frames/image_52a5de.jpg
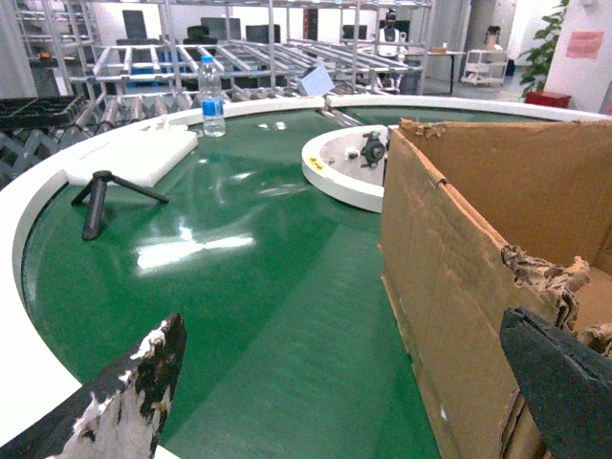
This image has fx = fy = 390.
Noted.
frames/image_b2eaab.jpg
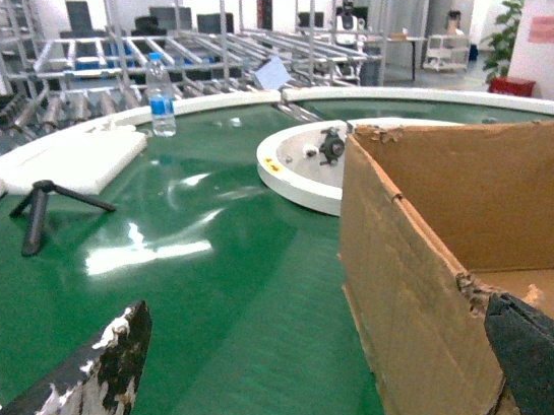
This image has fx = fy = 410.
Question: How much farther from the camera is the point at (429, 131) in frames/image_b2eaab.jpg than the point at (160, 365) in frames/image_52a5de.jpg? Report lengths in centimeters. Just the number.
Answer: 35

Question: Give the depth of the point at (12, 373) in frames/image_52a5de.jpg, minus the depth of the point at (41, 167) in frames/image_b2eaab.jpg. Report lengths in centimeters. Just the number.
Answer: -51

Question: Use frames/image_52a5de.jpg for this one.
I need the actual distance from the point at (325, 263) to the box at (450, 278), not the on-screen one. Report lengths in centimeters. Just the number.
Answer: 30

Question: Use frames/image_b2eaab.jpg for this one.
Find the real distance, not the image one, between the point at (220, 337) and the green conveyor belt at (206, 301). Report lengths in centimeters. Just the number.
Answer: 7

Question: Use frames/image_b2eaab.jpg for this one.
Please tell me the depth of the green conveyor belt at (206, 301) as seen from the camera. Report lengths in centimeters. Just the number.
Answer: 51

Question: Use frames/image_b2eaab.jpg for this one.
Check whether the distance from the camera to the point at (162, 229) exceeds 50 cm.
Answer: yes

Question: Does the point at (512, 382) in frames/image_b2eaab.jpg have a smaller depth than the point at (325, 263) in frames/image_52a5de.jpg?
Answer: yes

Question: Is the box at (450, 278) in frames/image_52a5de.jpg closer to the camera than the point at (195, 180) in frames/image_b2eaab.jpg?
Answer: yes

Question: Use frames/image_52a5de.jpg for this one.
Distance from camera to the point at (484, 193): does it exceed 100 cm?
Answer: no

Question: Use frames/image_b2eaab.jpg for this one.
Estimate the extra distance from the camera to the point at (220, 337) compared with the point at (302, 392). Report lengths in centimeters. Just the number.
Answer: 7

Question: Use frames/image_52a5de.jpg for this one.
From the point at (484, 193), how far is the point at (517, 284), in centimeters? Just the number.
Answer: 31

